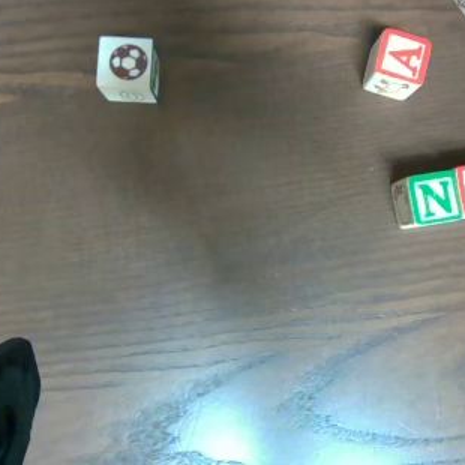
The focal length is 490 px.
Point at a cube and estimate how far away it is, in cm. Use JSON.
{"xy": [399, 63], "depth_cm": 28.7}
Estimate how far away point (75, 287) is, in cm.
28.8
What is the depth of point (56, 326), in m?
0.28
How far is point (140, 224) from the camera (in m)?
0.29
